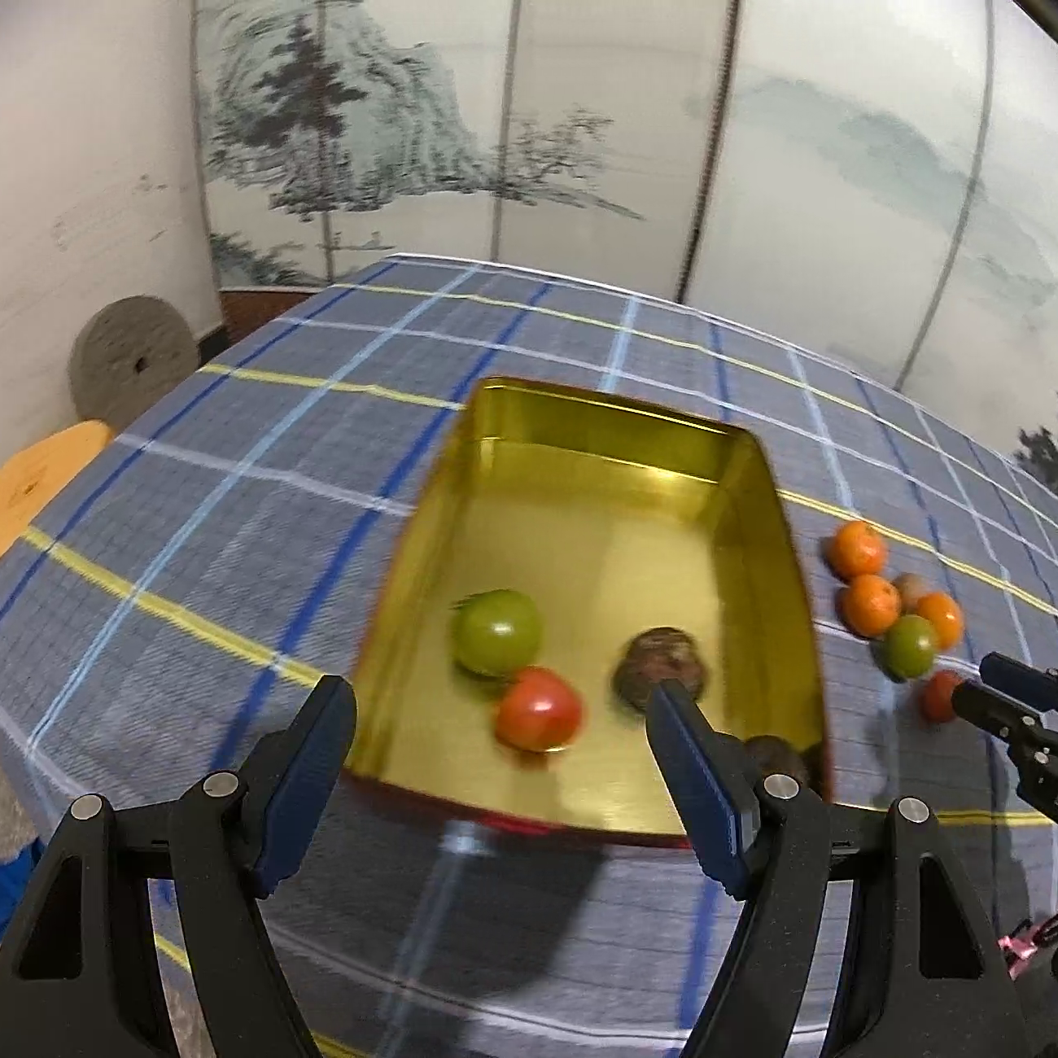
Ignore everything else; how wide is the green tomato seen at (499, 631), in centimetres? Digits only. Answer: 3.6
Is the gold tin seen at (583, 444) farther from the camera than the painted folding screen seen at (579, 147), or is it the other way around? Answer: painted folding screen
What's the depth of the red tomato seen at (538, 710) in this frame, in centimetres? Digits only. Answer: 17.5
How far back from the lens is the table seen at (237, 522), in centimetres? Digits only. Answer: 26.2
